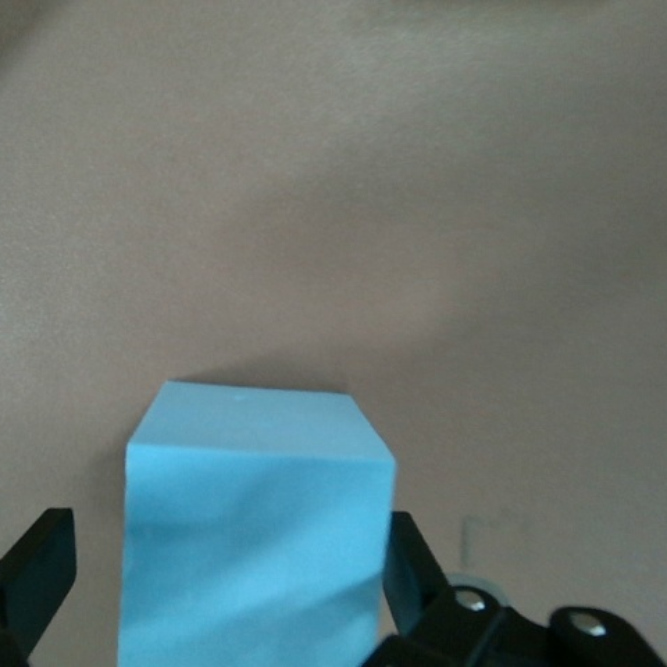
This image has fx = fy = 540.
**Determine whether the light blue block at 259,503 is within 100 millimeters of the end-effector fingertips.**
Yes.

